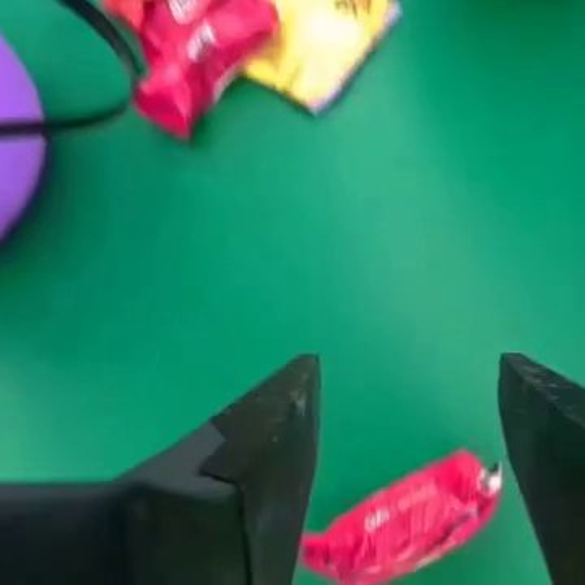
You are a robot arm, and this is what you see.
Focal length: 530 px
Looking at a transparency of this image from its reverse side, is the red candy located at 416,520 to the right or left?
left
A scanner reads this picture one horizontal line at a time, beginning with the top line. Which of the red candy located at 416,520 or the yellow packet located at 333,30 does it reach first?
the yellow packet
